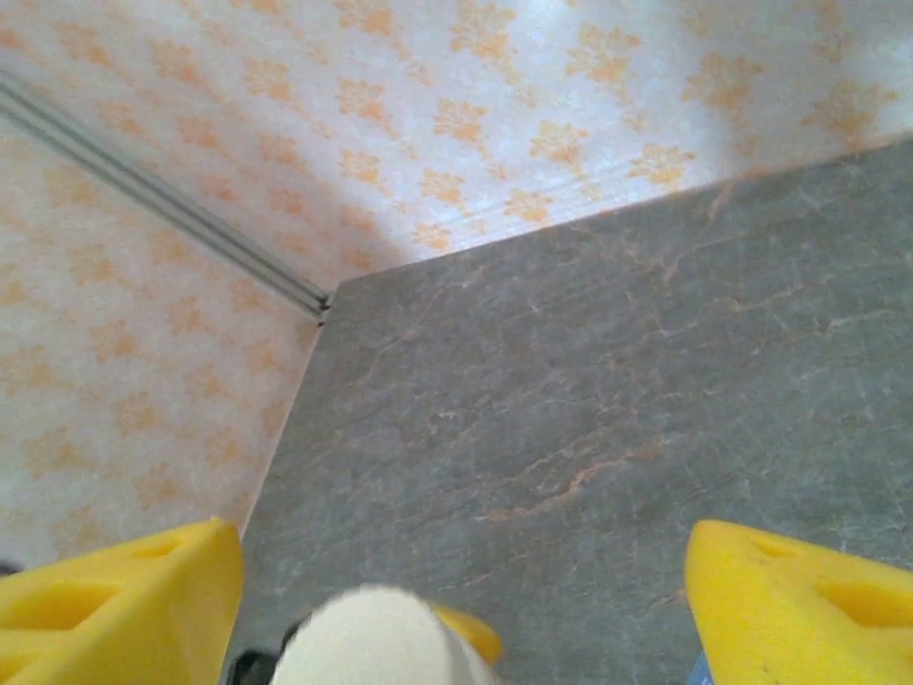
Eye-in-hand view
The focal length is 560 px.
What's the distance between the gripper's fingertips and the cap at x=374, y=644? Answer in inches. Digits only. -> 1.6
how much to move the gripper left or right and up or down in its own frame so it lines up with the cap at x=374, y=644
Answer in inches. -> 0.7 to the left, 1.4 down
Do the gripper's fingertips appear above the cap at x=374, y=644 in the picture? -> yes
